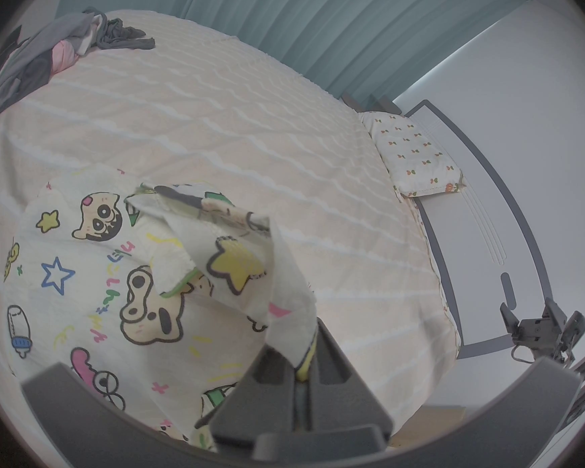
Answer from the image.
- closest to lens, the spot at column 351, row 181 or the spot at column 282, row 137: the spot at column 282, row 137
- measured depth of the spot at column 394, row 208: 54 cm
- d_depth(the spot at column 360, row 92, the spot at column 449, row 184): 51 cm
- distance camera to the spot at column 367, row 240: 35 cm
